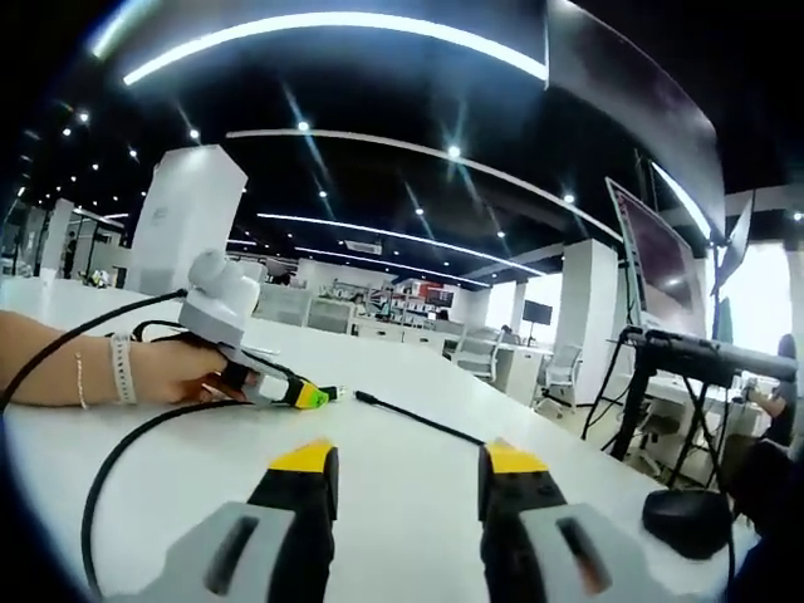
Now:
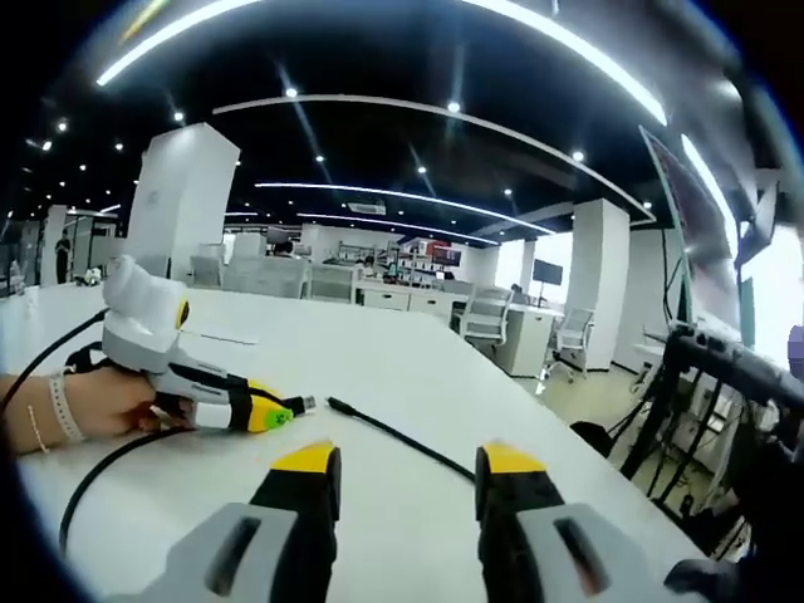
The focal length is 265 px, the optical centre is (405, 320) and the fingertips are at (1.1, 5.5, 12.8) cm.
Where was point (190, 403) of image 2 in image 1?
[256, 376]
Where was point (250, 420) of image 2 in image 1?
[299, 397]
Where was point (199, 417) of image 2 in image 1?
[262, 388]
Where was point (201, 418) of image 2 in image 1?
[264, 389]
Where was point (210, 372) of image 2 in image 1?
[262, 358]
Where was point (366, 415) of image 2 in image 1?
[387, 403]
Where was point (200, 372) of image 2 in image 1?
[254, 356]
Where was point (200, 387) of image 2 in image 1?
[263, 365]
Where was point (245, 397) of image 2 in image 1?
[296, 379]
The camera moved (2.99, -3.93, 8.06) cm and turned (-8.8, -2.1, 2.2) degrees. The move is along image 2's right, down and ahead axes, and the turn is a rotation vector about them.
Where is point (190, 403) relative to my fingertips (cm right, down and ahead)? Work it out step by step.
In image 1: (256, 376)
Lens distortion: too large to triangulate
Estimated depth ~ 13.4 cm
Right of the camera ~ -15.2 cm
Down from the camera ~ 5.9 cm
From the fingertips = (right, down, depth) - fingertips = (-15.2, 5.9, 13.4) - (1.1, 5.5, 12.8) = (-16.3, 0.4, 0.6) cm
Between the fingers? no
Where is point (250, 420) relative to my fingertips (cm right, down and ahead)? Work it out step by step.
In image 1: (299, 397)
Lens distortion: too large to triangulate
Estimated depth ~ 17.6 cm
Right of the camera ~ -12.5 cm
Down from the camera ~ 8.0 cm
From the fingertips = (right, down, depth) - fingertips = (-12.5, 8.0, 17.6) - (1.1, 5.5, 12.8) = (-13.6, 2.5, 4.8) cm
Between the fingers? no
